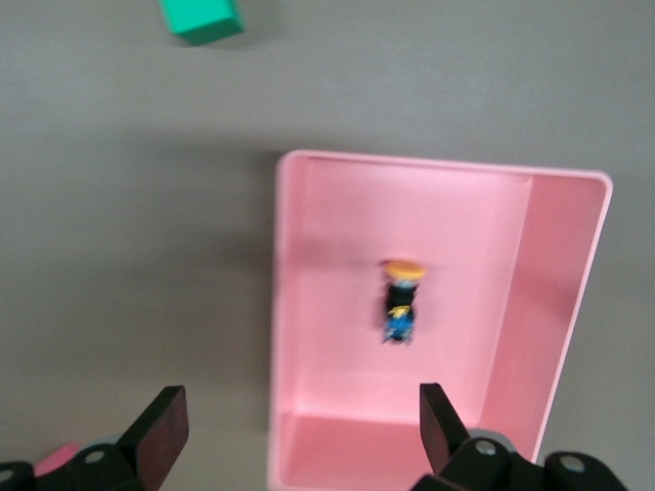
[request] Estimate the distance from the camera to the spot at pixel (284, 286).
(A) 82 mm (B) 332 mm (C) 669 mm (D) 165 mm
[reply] (B) 332 mm
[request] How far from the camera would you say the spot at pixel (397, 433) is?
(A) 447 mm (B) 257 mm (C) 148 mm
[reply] (A) 447 mm
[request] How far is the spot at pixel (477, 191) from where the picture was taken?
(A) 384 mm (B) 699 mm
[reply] (A) 384 mm
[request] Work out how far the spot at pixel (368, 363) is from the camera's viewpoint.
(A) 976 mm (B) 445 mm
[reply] (B) 445 mm
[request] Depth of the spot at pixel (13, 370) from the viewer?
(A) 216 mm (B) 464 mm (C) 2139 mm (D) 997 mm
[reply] (B) 464 mm
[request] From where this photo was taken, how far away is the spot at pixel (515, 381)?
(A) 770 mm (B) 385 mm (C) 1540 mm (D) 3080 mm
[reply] (B) 385 mm
